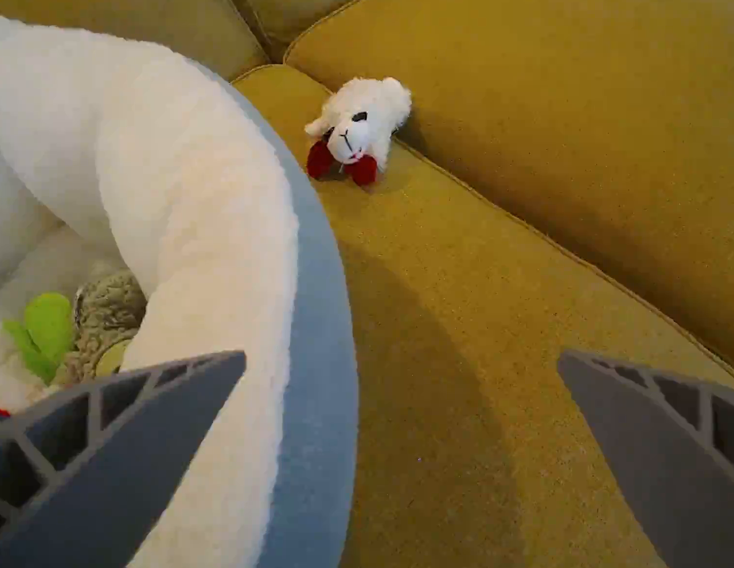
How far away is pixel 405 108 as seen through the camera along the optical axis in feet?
1.622

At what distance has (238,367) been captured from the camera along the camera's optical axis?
0.111 m

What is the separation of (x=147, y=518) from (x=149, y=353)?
108mm

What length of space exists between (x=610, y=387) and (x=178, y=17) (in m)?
0.661

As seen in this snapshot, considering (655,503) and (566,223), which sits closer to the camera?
(655,503)

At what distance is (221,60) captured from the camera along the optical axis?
0.609 meters

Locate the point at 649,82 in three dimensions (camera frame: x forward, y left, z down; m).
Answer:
(0.447, -0.300, -0.211)

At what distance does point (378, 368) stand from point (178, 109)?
0.215m

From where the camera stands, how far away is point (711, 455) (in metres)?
0.061

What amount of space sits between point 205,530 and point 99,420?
3.25 inches

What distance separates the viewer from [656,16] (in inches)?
19.91

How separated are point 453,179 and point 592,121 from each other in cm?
15.0

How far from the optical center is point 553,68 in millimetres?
481

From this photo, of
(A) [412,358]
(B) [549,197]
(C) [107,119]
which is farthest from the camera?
(B) [549,197]

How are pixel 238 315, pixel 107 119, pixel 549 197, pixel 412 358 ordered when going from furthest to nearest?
pixel 549 197 → pixel 412 358 → pixel 107 119 → pixel 238 315

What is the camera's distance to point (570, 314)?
35.0 centimetres

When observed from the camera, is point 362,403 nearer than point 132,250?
No

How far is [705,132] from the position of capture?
40.4cm

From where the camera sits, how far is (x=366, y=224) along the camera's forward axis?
41.8cm

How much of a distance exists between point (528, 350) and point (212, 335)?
23.9cm

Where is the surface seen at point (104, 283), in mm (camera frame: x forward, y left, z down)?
(256, 144, 1)

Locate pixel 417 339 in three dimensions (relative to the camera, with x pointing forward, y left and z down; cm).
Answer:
(35.1, -3.7, 4.2)

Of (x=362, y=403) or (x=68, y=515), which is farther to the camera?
(x=362, y=403)
